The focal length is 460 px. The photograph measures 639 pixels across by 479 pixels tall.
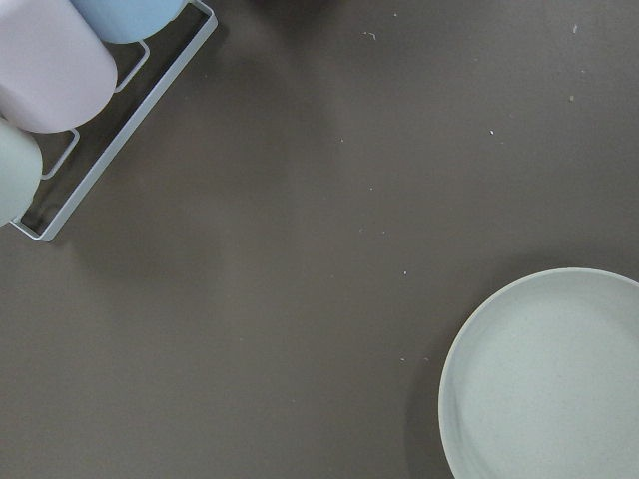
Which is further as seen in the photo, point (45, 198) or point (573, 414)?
point (45, 198)

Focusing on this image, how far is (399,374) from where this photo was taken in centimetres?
35.4

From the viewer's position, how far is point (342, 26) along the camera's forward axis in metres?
0.383

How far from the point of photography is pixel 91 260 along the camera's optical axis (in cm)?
36.6

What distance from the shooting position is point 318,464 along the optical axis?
13.70 inches

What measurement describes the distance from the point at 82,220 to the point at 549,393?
38.5 centimetres

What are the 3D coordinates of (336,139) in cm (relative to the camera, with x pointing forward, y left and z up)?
(37.3, -1.4, 8.3)

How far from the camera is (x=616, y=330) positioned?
349 millimetres

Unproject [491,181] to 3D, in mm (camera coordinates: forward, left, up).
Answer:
(368, -136, 48)

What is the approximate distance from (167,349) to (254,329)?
0.069 metres

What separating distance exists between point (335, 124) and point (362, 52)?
64 mm

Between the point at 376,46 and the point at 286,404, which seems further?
the point at 376,46

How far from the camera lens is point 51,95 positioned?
0.264 meters

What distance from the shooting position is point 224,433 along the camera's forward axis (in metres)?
0.351

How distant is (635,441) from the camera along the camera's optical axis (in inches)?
13.47

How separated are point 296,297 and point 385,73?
0.195 m

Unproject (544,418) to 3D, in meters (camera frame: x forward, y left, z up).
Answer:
(0.345, -0.167, -0.132)

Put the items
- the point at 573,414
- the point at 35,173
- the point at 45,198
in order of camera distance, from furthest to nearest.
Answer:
the point at 45,198
the point at 573,414
the point at 35,173

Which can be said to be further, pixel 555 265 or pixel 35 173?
pixel 555 265

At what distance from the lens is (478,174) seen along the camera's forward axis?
369 mm

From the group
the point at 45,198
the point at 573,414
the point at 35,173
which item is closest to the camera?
the point at 35,173

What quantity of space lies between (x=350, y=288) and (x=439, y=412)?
10.9 cm

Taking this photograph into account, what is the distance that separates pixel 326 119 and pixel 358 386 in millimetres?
212
